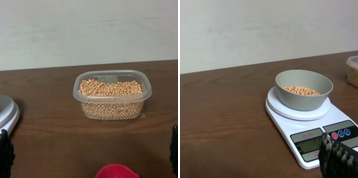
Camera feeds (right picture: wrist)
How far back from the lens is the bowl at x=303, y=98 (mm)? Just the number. 316
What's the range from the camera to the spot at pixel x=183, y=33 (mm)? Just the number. 496
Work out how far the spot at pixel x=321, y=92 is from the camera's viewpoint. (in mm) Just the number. 386
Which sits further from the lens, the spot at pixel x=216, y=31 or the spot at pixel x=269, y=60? spot at pixel x=269, y=60
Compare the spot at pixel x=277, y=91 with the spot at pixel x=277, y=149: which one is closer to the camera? spot at pixel x=277, y=149
